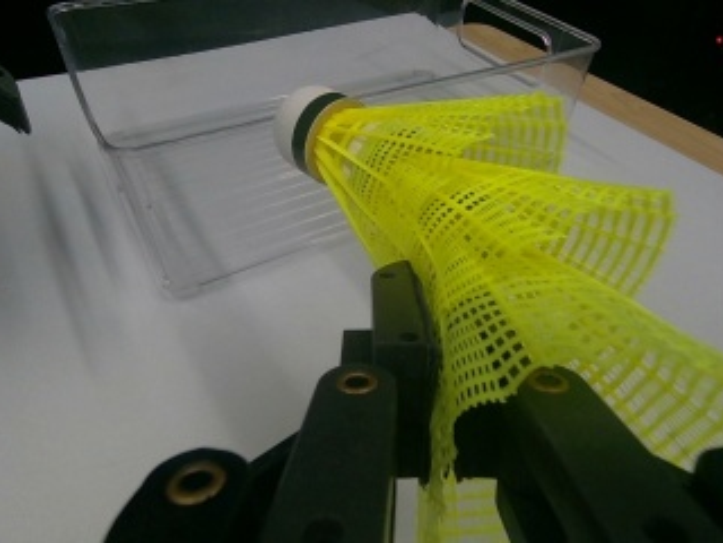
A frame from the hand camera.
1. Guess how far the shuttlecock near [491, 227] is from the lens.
Close to 9.5 centimetres.
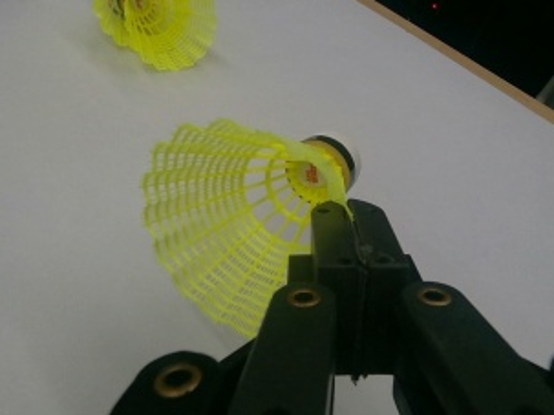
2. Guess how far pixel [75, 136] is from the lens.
Close to 22.3 centimetres.
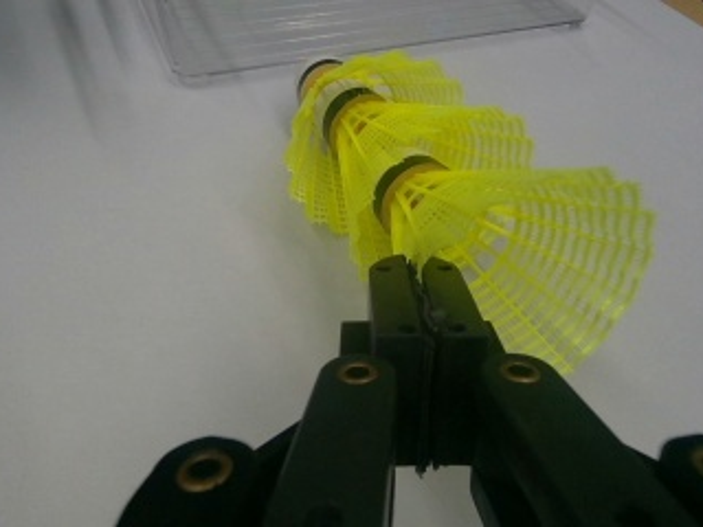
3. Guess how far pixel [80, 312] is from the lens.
Close to 14.6 centimetres.
